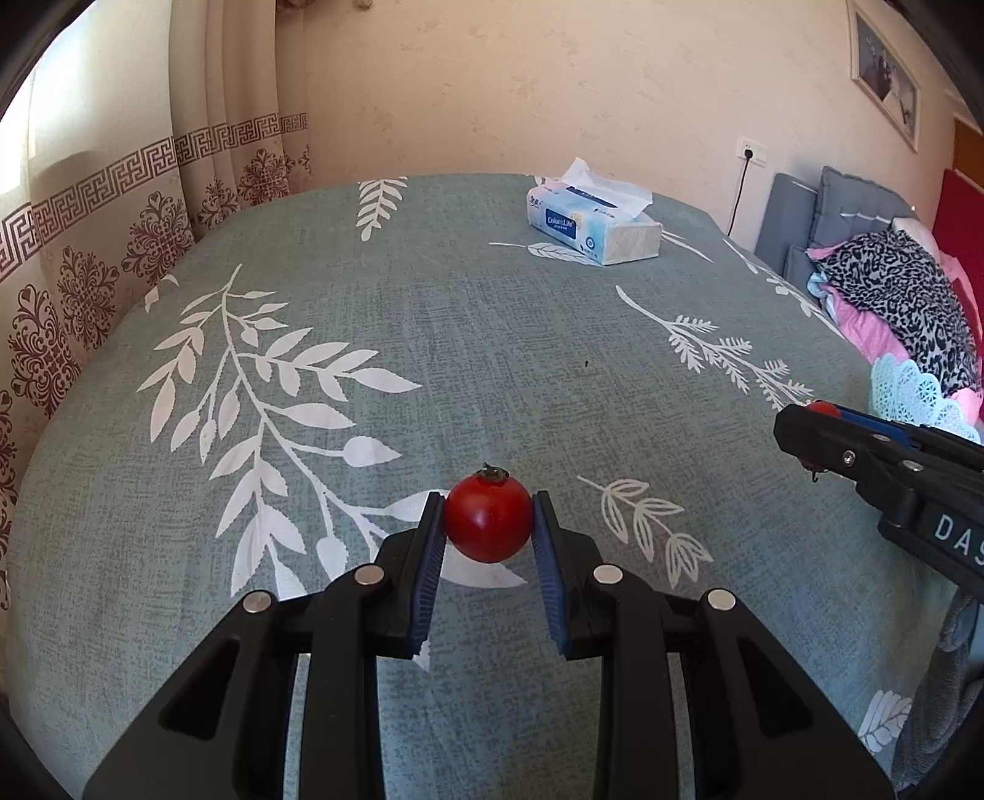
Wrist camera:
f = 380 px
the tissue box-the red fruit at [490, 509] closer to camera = the red fruit
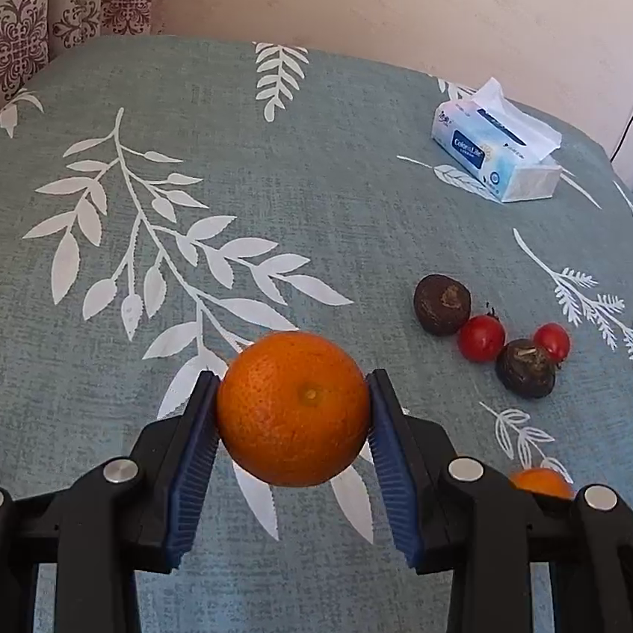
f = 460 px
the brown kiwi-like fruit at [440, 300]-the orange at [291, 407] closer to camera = the orange
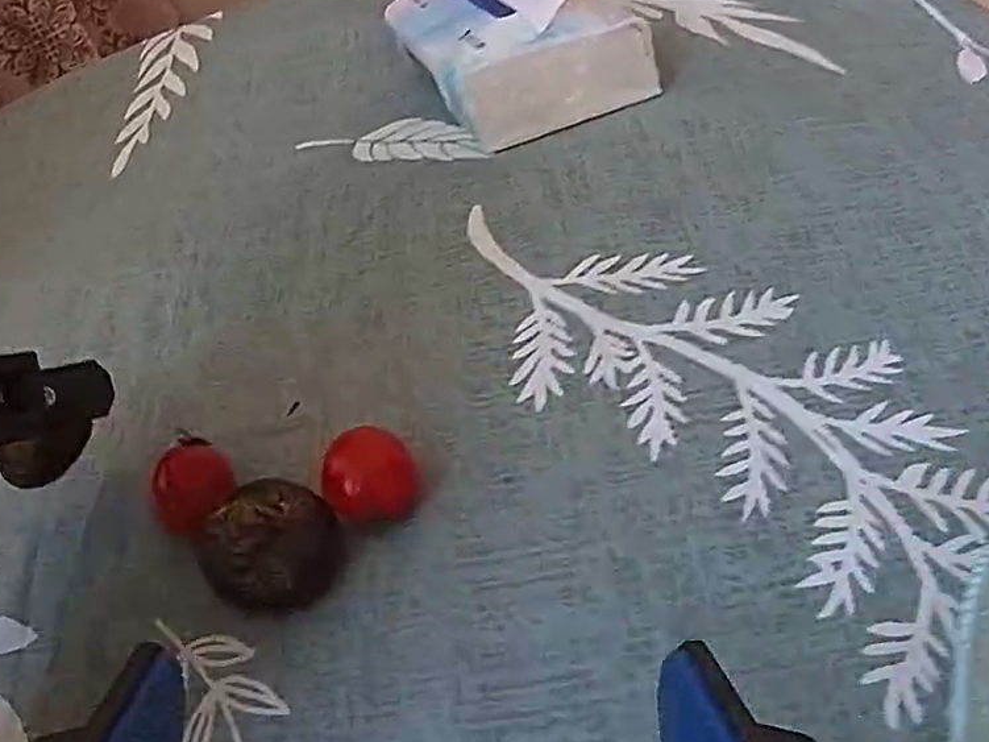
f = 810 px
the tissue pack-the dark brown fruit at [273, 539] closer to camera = the dark brown fruit
